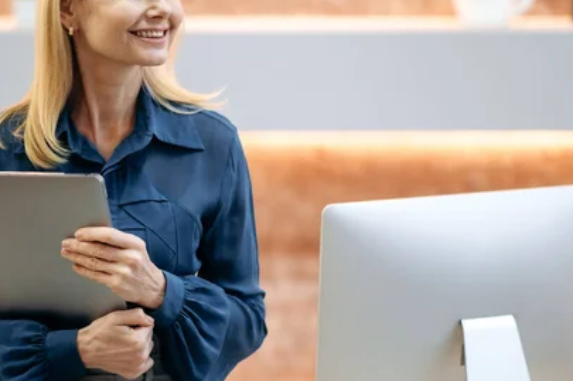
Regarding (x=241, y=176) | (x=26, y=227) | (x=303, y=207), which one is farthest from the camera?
(x=303, y=207)

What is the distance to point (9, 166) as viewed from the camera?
2.86 metres

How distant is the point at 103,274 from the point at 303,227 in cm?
306

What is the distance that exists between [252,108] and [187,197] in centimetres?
194

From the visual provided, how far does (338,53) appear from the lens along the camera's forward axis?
4810mm

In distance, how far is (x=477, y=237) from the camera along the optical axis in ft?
8.88

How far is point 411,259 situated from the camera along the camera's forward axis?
2.66m

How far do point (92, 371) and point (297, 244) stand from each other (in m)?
2.81

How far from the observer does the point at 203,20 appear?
5215 millimetres

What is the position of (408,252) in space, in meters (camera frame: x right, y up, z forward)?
(0.16, -0.08, 2.66)

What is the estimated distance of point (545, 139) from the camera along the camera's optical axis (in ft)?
18.3

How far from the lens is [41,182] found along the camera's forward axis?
2.46 m

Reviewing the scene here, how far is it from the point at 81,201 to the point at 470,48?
2.50 meters

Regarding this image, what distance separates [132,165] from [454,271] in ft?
1.70

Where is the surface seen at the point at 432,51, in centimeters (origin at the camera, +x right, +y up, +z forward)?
(35, 34, 483)

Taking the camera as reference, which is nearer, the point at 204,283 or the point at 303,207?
the point at 204,283

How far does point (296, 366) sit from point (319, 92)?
1193 mm

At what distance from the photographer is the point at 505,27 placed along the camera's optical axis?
4929 mm

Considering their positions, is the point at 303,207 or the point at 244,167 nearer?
the point at 244,167

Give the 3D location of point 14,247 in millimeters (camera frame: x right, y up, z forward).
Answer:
(-356, -74, 2597)

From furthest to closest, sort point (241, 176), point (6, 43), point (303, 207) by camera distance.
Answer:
point (303, 207), point (6, 43), point (241, 176)

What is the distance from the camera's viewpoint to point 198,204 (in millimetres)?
2923
